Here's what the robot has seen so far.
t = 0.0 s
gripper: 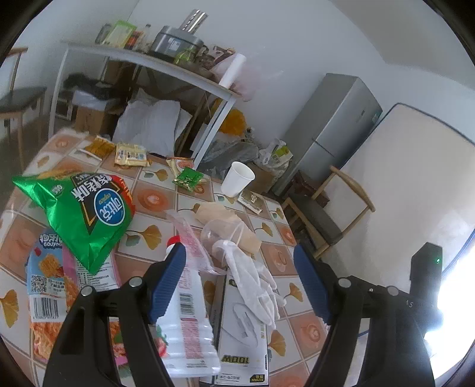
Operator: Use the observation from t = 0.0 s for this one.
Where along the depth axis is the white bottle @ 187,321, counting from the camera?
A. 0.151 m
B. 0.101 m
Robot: A.
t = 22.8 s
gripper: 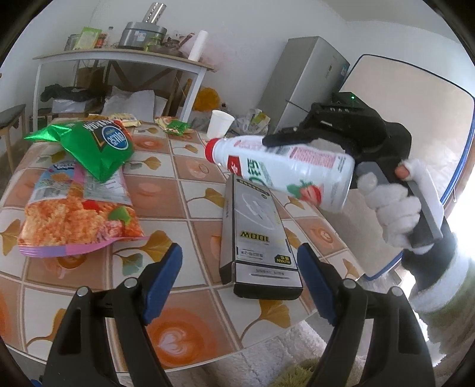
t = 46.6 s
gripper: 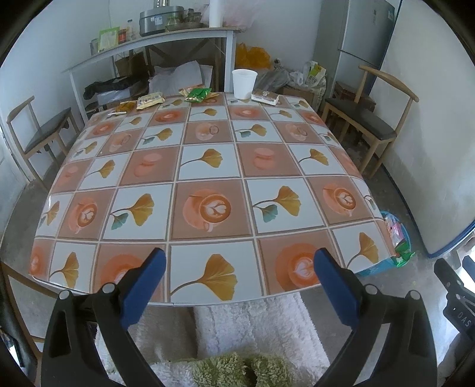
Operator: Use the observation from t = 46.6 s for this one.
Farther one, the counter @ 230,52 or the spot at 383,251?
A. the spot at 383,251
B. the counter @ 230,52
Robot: B.
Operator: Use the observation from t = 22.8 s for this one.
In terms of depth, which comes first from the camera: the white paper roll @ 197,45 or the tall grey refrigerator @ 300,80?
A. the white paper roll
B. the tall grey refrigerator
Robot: A.
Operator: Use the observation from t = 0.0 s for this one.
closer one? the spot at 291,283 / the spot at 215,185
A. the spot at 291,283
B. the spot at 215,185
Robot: A.
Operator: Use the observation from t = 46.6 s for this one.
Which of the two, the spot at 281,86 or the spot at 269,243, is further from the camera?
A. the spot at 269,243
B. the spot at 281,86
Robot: B.
